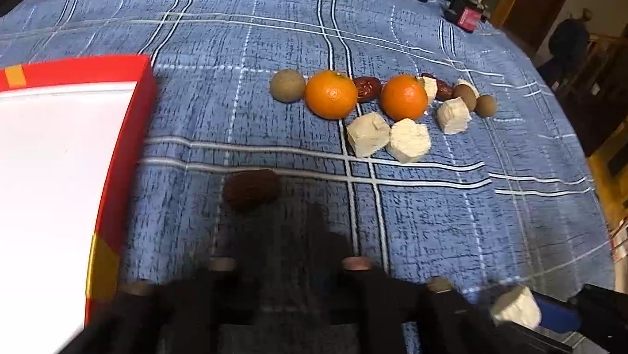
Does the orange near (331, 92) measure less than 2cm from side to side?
no
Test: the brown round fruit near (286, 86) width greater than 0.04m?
no
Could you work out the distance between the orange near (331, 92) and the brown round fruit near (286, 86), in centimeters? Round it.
roughly 3cm
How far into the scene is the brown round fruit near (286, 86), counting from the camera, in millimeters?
roughly 165mm
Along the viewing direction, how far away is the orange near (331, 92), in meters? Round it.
roughly 0.16m
